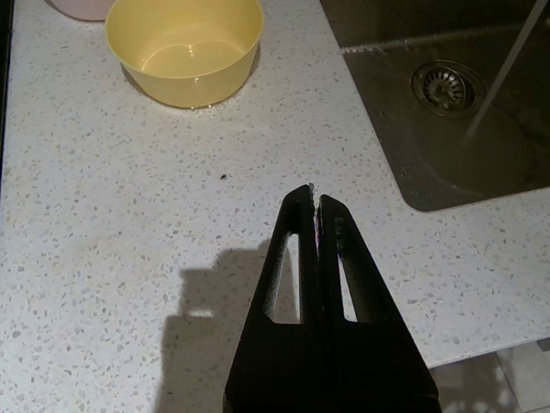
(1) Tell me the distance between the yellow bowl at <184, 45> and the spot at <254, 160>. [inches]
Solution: The distance is about 5.2 inches.
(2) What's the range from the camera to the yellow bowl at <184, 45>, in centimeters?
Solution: The depth is 35.8 centimeters.
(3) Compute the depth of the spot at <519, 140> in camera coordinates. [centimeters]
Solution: It's about 59.0 centimeters away.
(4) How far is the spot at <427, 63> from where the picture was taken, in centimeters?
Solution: 65.9 centimeters from the camera.
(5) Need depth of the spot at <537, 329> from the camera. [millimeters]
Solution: Depth: 251 millimeters.
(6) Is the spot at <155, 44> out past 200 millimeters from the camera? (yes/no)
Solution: Yes
